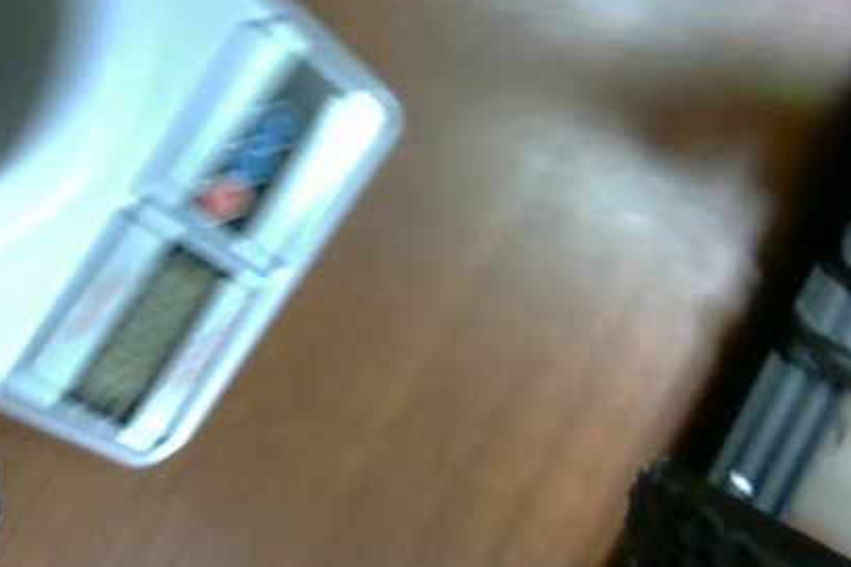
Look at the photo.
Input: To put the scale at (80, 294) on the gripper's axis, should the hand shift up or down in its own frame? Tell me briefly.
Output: Move the gripper down.
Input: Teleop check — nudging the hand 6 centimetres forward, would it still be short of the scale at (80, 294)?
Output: Yes.
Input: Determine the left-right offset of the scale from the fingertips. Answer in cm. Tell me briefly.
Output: Best guess: 7.6 centimetres to the left.
